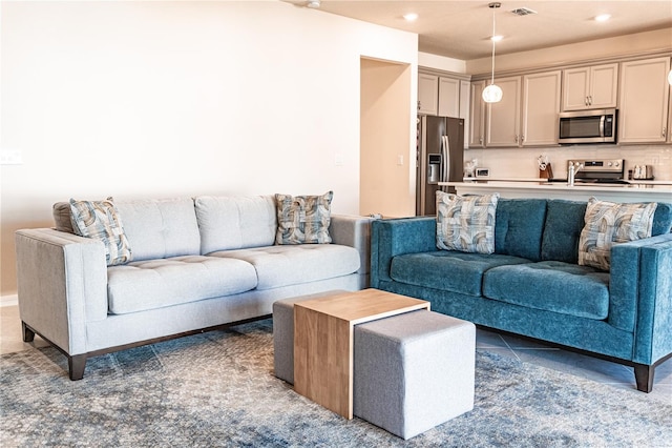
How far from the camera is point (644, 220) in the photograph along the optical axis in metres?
3.10

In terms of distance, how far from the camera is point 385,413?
2.22 m

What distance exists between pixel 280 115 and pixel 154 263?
2.53 meters

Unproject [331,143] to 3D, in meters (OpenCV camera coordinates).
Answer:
(-0.05, -0.86, 6.00)

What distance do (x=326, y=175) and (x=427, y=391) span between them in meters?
3.96

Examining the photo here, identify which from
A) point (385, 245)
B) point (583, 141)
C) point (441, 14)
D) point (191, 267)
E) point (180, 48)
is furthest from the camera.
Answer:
point (583, 141)

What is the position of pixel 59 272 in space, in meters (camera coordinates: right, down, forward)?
(-1.37, 0.24, 2.76)

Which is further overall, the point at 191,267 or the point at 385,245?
the point at 385,245

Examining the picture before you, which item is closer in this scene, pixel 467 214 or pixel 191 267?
pixel 191 267

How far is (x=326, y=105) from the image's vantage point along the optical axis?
232 inches

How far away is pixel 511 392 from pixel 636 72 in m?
5.33

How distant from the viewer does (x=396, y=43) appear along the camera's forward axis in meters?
6.52

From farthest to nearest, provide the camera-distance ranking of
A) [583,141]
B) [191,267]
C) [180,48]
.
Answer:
[583,141]
[180,48]
[191,267]

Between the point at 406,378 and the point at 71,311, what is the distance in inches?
65.9

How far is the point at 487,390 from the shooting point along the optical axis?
8.67 feet

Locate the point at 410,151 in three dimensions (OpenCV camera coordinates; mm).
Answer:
(907, -881, 6836)

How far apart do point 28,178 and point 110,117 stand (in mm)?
765

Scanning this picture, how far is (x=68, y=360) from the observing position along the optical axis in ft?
9.11

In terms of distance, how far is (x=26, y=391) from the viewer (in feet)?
8.61

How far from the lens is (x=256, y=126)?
5336 mm

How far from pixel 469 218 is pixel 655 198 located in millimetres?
1919

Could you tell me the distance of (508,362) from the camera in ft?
9.97

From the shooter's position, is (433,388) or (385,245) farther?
(385,245)
